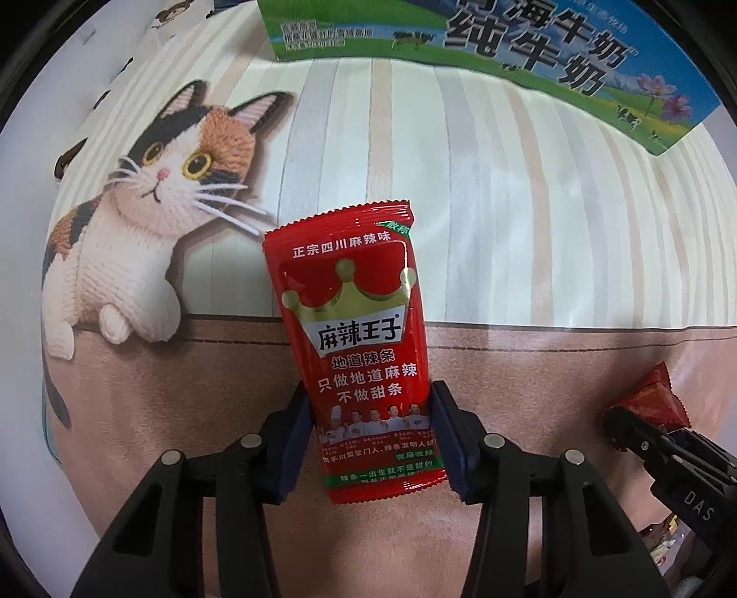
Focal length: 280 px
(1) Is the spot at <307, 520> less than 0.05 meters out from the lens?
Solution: no
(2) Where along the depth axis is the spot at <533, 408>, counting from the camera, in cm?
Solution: Approximately 13.8 centimeters.
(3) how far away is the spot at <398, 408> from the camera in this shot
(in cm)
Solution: I'd say 10.7 centimeters.
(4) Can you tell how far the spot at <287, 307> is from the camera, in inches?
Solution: 4.0 inches or so.
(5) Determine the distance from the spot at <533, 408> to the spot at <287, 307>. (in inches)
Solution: That's roughly 5.6 inches.
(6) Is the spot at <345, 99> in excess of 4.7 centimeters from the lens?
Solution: yes
